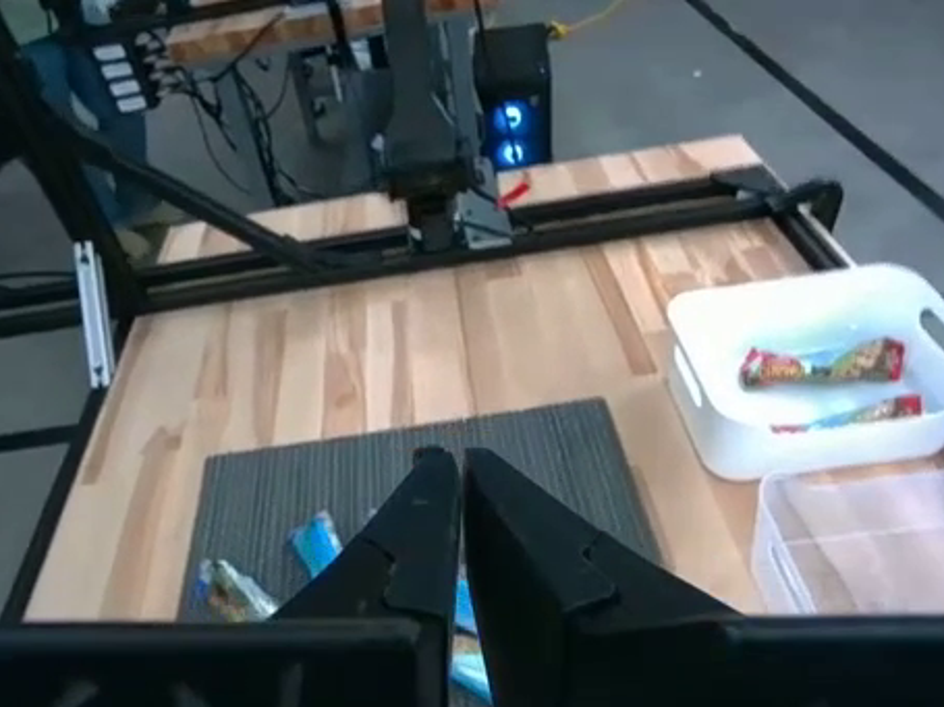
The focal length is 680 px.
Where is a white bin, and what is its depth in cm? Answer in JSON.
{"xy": [847, 307], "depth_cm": 54.7}
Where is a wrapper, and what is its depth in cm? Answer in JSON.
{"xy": [870, 361], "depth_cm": 53.3}
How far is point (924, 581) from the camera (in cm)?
43.4
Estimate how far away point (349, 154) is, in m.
2.69
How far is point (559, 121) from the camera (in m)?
2.80
